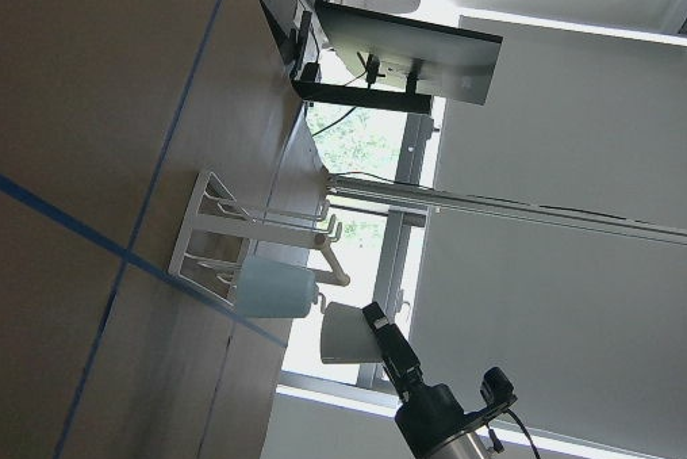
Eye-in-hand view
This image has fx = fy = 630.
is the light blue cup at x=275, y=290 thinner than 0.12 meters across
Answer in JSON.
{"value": true}
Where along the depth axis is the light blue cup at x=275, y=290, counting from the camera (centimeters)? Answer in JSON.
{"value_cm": 72.6}
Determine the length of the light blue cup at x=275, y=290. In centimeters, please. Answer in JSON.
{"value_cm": 9.5}
